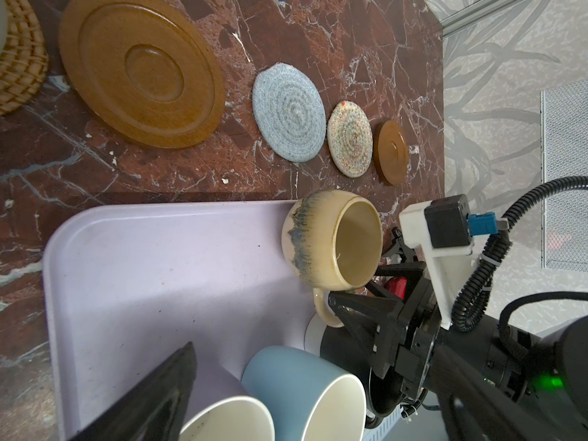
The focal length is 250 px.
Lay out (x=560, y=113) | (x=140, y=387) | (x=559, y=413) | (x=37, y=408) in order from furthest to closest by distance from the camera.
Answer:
(x=560, y=113)
(x=37, y=408)
(x=559, y=413)
(x=140, y=387)

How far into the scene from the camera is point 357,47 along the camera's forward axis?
0.388m

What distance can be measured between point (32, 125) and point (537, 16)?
0.914 meters

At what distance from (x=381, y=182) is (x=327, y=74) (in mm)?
192

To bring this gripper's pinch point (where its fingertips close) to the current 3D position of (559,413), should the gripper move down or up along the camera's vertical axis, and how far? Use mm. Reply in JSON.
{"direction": "down", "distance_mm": 44}

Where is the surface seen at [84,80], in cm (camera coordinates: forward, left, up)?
(17.6, 13.8, 8.7)

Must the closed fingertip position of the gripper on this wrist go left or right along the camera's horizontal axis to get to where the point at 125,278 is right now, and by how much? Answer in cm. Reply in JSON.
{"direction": "left", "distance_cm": 13.2}

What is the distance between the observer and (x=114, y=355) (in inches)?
7.60

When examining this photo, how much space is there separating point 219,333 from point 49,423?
0.114m

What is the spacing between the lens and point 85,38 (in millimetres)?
177

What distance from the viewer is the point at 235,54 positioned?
256mm

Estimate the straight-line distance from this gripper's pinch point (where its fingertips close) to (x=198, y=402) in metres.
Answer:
0.104

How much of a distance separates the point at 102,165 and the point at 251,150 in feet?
0.415

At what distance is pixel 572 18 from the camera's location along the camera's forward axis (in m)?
0.494

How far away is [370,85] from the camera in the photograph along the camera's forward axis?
41.1 cm

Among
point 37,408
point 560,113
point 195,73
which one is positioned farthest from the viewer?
point 560,113

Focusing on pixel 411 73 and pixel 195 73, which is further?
pixel 411 73

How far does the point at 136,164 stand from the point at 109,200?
3.2cm

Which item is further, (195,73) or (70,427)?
(195,73)

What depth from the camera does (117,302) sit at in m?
0.195

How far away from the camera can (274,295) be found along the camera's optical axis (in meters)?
0.285

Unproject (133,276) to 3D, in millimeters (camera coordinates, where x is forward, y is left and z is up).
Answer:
(201, 122, -40)

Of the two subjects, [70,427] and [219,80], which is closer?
[70,427]

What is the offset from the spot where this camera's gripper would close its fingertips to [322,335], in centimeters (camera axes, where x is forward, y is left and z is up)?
(18.8, -2.7, -7.2)

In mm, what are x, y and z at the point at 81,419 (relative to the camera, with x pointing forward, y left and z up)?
(181, 143, -126)

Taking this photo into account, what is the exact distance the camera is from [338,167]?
0.355 metres

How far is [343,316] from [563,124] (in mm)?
667
